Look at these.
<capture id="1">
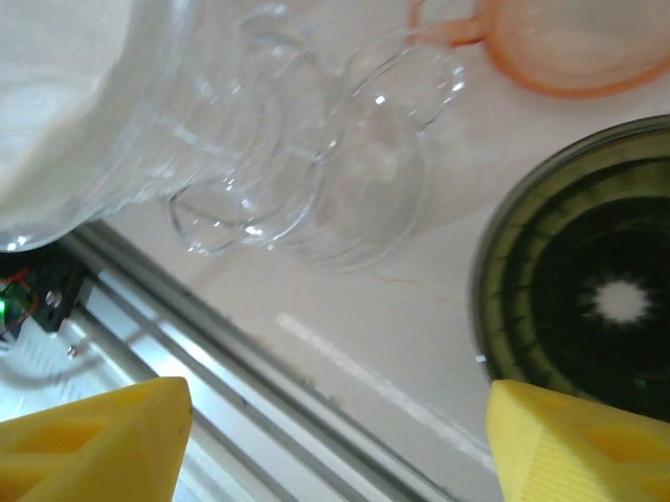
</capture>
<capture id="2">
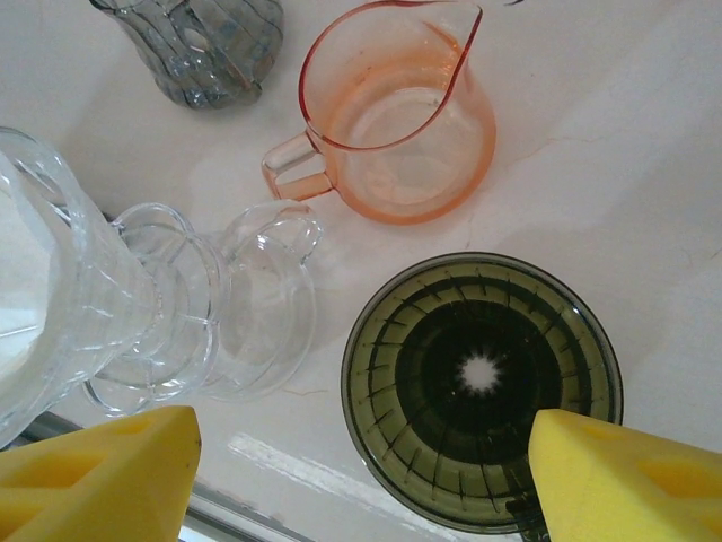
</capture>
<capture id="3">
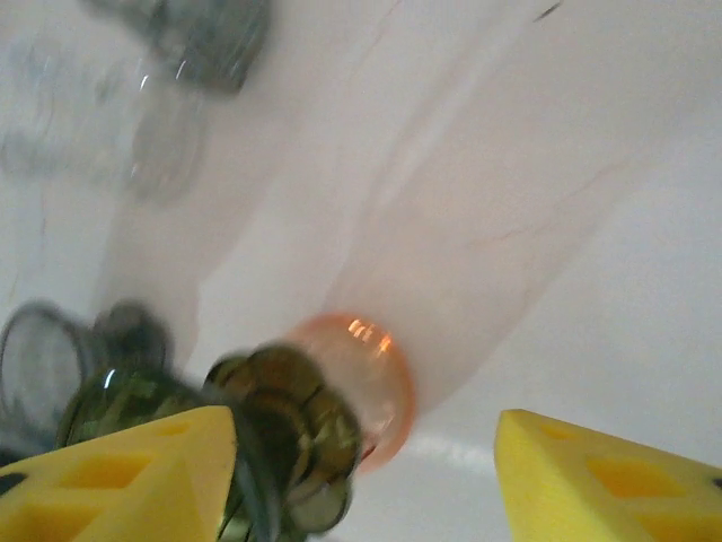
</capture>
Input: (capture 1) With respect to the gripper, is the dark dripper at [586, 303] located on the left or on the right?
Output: right
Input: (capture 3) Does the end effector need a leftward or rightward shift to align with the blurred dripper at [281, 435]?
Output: left
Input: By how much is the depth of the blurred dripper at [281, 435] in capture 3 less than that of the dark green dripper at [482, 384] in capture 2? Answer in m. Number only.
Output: 0.085
